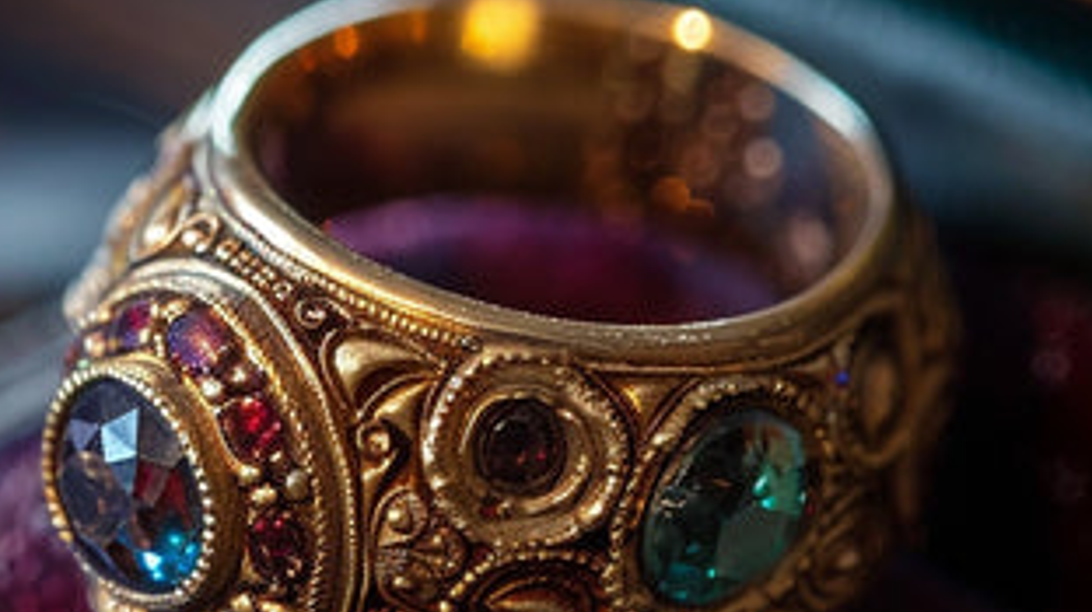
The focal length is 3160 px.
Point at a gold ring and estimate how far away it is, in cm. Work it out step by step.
Position in the image: (498, 368)
Endpoints: (50, 494), (932, 250)
Apparent size = √((932 - 50)² + (494 - 250)²) = 915 px
True size ≈ 2.6 cm
Distance = focal length · true size / apparent size = 3160 · 2.6 / 915 = 9.0 cm
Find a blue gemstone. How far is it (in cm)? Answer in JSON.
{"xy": [127, 487], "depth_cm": 8.7}
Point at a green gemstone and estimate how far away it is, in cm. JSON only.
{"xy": [726, 508], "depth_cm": 8.6}
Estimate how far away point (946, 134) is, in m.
0.11
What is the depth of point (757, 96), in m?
0.11
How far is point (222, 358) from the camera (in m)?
0.09
